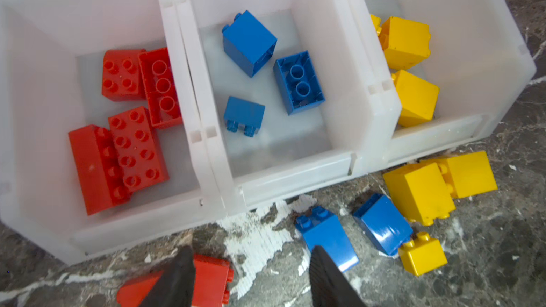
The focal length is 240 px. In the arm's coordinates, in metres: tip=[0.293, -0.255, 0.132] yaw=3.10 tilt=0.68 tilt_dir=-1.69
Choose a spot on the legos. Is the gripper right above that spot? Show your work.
Legos: at (248, 42)
Where the gripper would land: (241, 215)
Error right in the picture ≈ 0.005 m
Error up in the picture ≈ 0.139 m
Picture right, in the arm's axes = (cos(yaw), sin(yaw)) = (cos(3.10), sin(3.10)) = (-0.999, 0.042)
Picture up, in the arm's axes = (-sin(yaw), cos(yaw)) = (-0.042, -0.999)
Move = error right * picture right + error up * picture up = 0.005 * (-0.999, 0.042) + 0.139 * (-0.042, -0.999) = (-0.011, -0.139) m
Target = tip + move = (0.293, -0.255) + (-0.011, -0.139) = (0.282, -0.394) m
Length of the move = sqrt((-0.011)^2 + (-0.139)^2) = 0.139 m
Lined up (within 0.02 m)? 0.139 >= 0.02, so no
